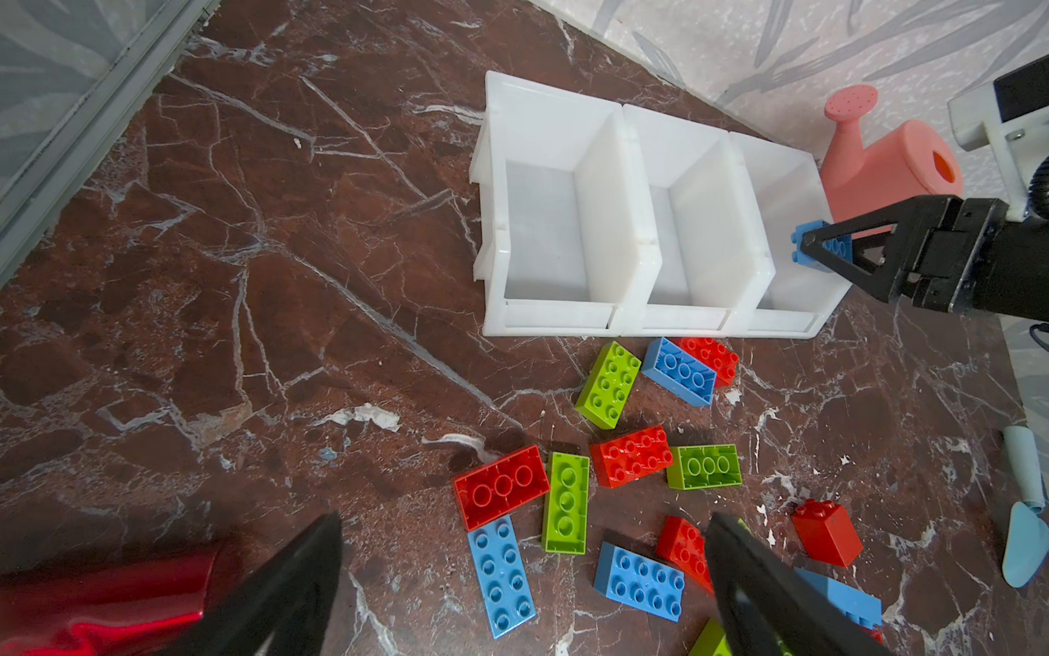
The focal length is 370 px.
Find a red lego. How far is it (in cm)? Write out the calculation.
Location: (500, 486)
Edge pixels: (459, 505), (545, 468)
Span in the image = √((545 - 459)² + (505 - 468)²) = 94 px
True span ≈ 6.4 cm
Depth = focal length × true span / span in the image = 370 × 6.4 / 94 = 25.2 cm
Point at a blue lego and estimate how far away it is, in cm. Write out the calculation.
Location: (672, 367)
Edge pixels: (646, 351), (712, 394)
Span in the image = √((712 - 646)² + (394 - 351)²) = 79 px
True span ≈ 7.3 cm
Depth = focal length × true span / span in the image = 370 × 7.3 / 79 = 34.2 cm
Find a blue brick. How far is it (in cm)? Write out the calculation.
Location: (635, 581)
Edge pixels: (597, 566), (681, 598)
Span in the image = √((681 - 597)² + (598 - 566)²) = 90 px
True span ≈ 6.9 cm
Depth = focal length × true span / span in the image = 370 × 6.9 / 90 = 28.4 cm
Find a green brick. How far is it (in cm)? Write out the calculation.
Location: (610, 384)
Edge pixels: (592, 421), (626, 349)
Span in the image = √((626 - 592)² + (421 - 349)²) = 80 px
True span ≈ 6.5 cm
Depth = focal length × true span / span in the image = 370 × 6.5 / 80 = 30.1 cm
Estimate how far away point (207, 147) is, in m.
0.273
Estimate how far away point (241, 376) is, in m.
0.242
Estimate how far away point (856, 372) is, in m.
0.448
